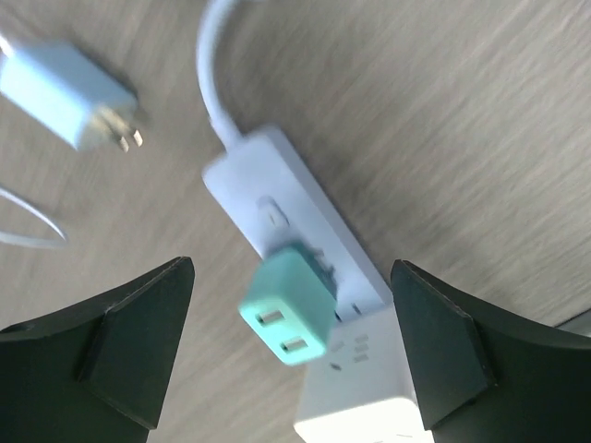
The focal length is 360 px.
- Find the distance between the spot at pixel (296, 299) and the camera. Use centimetres.
- The depth is 15.6 centimeters.
- how far away is the power strip at (267, 198) from the camera in this shot
Use centimetres.
- It's about 17.9 centimeters away.
- What is the distance between the camera and the spot at pixel (242, 350)? Use centimetres.
- Its depth is about 27.7 centimeters.
- Can you tell me which is farther away, the spot at pixel (292, 317) or the spot at pixel (130, 33)?
- That's the spot at pixel (130, 33).
